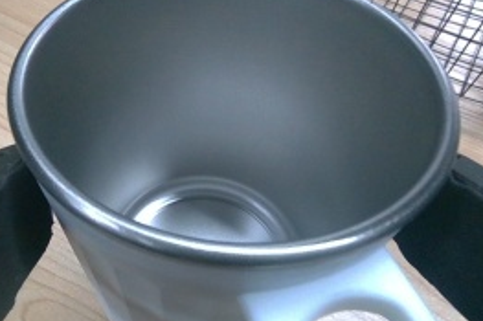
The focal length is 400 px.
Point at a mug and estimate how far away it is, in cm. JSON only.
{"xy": [228, 99], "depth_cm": 12.7}
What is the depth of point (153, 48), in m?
0.111
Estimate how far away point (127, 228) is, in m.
0.054
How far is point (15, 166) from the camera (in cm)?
7.6
